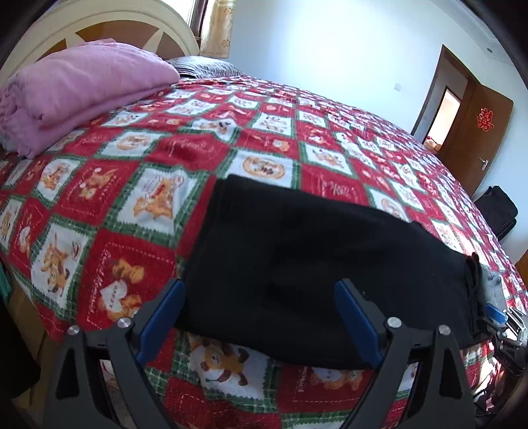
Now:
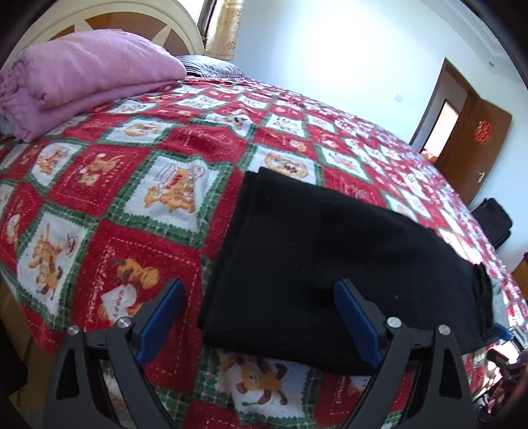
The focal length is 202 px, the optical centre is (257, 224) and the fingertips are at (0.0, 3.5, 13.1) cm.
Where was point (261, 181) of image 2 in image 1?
[226, 189]
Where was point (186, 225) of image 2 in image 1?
[167, 229]
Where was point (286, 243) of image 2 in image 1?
[245, 244]
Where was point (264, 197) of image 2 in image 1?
[229, 203]
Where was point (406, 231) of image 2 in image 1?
[381, 227]
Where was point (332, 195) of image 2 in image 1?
[295, 196]
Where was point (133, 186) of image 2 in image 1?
[124, 197]
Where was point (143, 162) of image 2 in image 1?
[133, 175]
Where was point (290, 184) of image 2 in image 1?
[255, 189]
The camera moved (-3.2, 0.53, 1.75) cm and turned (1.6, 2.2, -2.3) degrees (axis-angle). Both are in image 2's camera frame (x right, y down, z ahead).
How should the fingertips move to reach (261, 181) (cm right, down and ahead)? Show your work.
Match in image 1: (226, 189)
Lens distortion: small
Without the rotation = (226, 189) rotated by (-1.6, -2.2, 2.3) degrees = (219, 193)
Disparity in x = 219 - 261 = -42 px
Pixels from centre = 219 - 257 = -38 px
Depth = (focal length * move right - pixels from centre * move ahead) / disparity = (202 * (-3.2) - (-38) * 1.75) / (-42) = (-646.4 - (-66.5)) / (-42) = -579.9 / (-42) = 13.8 cm
Right of the camera = (x - centre x) * depth / focal length = (261 - 257) * 13.8 / 202 = 0.3 cm
Down from the camera = (y - centre y) * depth / focal length = (181 - 224) * 13.8 / 202 = -2.9 cm
Offset = (right, down, depth) - fingertips = (0.3, -2.9, 13.8) - (0.0, 3.5, 13.1) = (0.3, -6.4, 0.7) cm
Between the fingers? no
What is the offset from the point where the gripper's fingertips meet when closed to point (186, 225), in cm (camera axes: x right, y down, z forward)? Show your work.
Match in image 1: (167, 229)
Lens distortion: too large to triangulate
Depth by eye ~ 13.7 cm
Right of the camera ~ -5.0 cm
Down from the camera ~ 0.0 cm
Offset = (right, down, depth) - fingertips = (-5.0, 0.0, 13.7) - (0.0, 3.5, 13.1) = (-5.0, -3.5, 0.6) cm
Between the fingers? no
